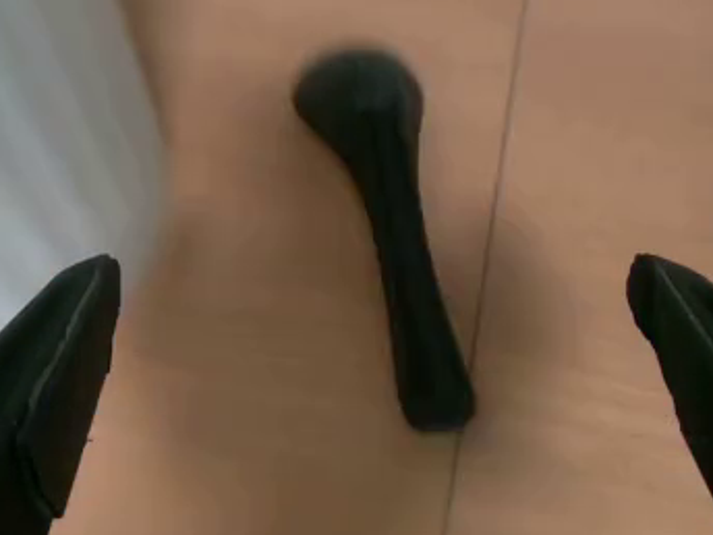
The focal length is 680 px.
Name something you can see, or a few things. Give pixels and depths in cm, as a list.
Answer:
- black spoon [382,229]: 20.4 cm

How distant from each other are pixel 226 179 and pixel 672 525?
0.523 ft

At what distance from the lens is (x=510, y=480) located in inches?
6.98

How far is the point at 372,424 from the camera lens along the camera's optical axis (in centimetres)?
18.2

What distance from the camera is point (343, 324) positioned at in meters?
0.194

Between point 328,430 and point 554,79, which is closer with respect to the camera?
point 328,430

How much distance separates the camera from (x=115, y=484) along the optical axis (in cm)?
17.1

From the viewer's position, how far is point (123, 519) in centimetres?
16.8

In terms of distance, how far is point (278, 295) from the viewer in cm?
19.6

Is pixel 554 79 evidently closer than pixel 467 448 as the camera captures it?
No

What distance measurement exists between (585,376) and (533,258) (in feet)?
0.129

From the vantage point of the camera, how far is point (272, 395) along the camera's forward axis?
183 mm

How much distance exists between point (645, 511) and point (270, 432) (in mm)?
100

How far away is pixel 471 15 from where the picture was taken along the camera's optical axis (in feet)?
0.855

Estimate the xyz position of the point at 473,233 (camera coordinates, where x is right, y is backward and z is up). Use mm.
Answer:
(36, -214, 10)

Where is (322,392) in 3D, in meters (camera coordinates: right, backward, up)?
(-0.010, -0.185, -0.035)

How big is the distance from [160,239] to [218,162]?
3.3 cm
